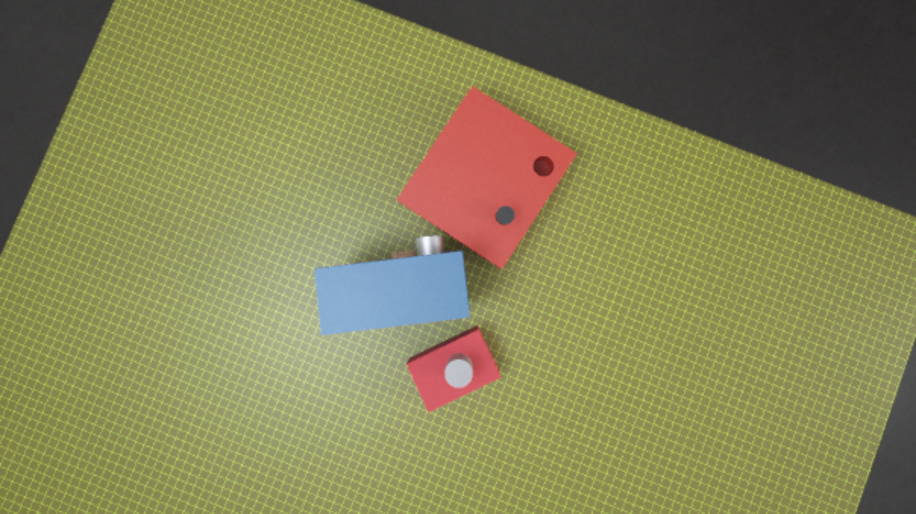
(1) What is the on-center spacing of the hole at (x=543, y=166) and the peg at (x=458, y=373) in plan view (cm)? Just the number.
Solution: 22
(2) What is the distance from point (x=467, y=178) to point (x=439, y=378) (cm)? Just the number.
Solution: 21
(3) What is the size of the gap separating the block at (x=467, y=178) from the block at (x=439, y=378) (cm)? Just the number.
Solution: 7
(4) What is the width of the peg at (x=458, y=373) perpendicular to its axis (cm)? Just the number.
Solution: 3
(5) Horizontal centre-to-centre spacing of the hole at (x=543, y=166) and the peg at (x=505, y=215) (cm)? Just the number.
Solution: 7
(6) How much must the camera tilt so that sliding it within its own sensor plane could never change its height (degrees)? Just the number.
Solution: 1
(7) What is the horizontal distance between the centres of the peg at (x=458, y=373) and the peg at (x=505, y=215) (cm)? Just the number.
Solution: 16
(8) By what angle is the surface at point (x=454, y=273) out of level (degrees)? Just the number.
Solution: 0
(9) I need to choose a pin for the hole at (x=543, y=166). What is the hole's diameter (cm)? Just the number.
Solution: 2
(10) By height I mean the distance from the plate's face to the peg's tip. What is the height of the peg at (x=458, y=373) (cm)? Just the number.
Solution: 3
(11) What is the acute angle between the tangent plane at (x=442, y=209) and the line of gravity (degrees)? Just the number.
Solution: 90
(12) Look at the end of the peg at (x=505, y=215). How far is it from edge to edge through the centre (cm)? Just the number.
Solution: 2
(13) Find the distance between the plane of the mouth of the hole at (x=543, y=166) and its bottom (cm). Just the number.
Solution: 3
